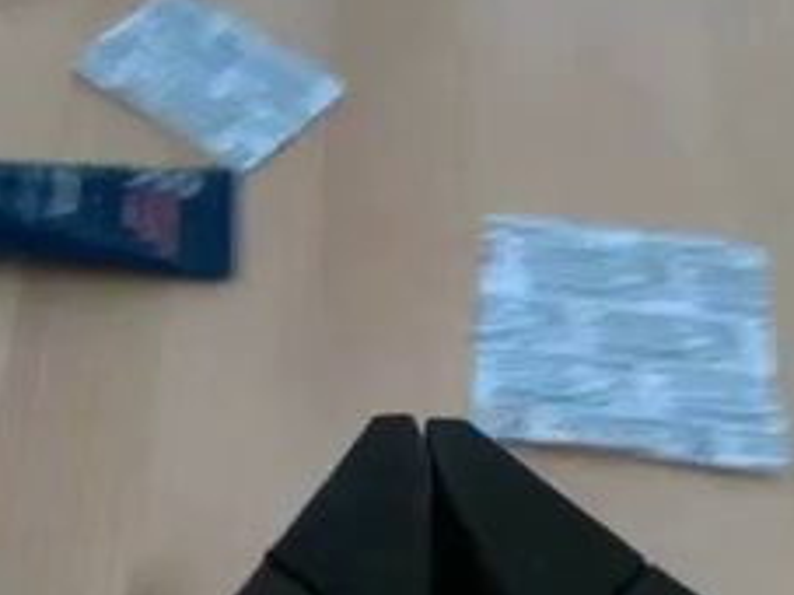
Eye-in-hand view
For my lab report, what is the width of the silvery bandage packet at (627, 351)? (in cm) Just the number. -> 9.0
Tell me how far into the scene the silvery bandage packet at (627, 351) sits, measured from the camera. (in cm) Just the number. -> 34.8
